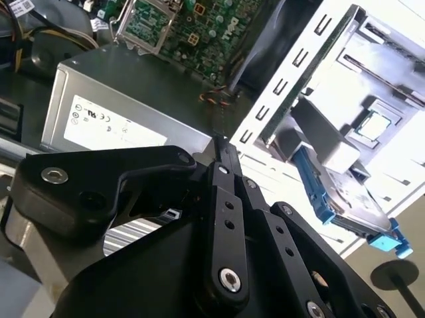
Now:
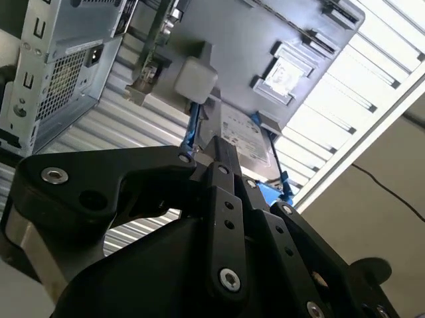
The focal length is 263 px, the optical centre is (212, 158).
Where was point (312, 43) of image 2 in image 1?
[407, 99]
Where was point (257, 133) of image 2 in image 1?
[351, 178]
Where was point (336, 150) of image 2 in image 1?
[409, 182]
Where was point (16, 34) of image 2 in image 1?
[208, 132]
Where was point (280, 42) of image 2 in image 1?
[374, 98]
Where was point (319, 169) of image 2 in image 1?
[390, 198]
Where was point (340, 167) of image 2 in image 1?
[413, 196]
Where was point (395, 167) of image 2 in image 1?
hidden
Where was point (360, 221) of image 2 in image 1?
hidden
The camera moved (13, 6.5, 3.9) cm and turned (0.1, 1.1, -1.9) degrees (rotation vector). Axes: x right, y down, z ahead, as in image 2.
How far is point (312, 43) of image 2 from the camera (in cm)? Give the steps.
In image 1: (407, 99)
Lens distortion: small
Without the rotation = (407, 99) rotated by (-0.1, -1.1, 1.9) degrees = (401, 107)
Parallax in x = 401 − 312 = 89 px
Pixels from centre = 401 − 212 = 189 px
Depth = (focal length × move right − pixels from centre × move ahead) ÷ parallax = (263 × 13 − 189 × 3.9) ÷ 89 = (3419 − 737.1) ÷ 89 = 2681.9 ÷ 89 = 30.1 cm
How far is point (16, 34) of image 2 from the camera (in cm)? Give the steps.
In image 1: (208, 132)
Lens distortion: small
Without the rotation = (208, 132) rotated by (-0.1, -1.1, 1.9) degrees = (204, 132)
Parallax in x = 204 − 16 = 188 px
Pixels from centre = 204 − 212 = -8 px
Depth = (focal length × move right − pixels from centre × move ahead) ÷ parallax = (263 × 13 − (-8) × 3.9) ÷ 188 = (3419 − (-31.2)) ÷ 188 = 3450.2 ÷ 188 = 18.4 cm
